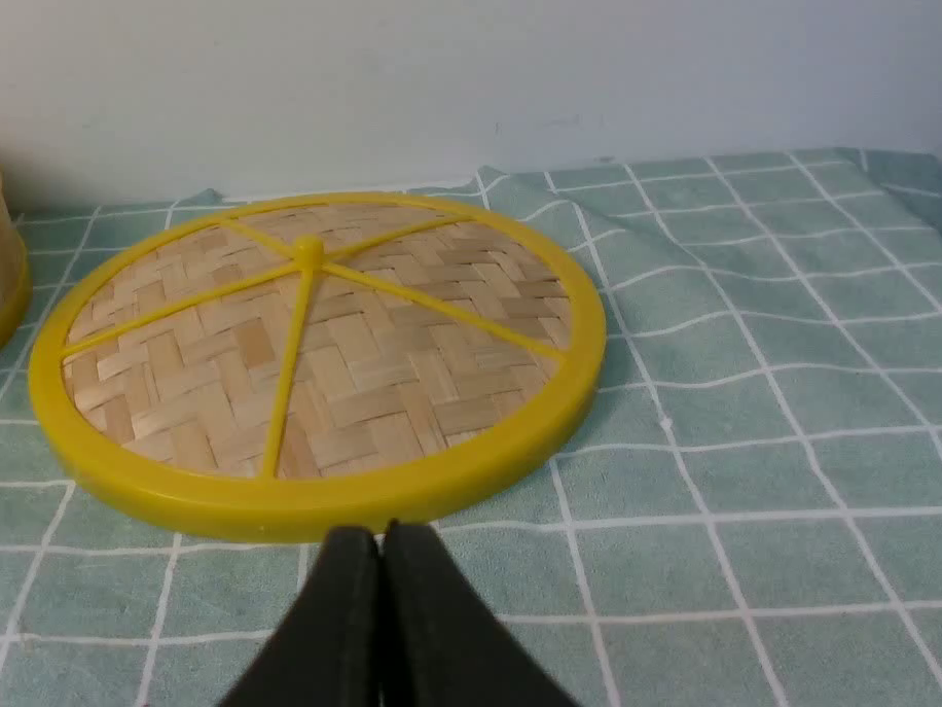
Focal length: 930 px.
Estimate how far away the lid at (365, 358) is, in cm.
39.2
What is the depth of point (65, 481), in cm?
37.5
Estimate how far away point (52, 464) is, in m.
0.383
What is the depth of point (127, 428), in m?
0.367
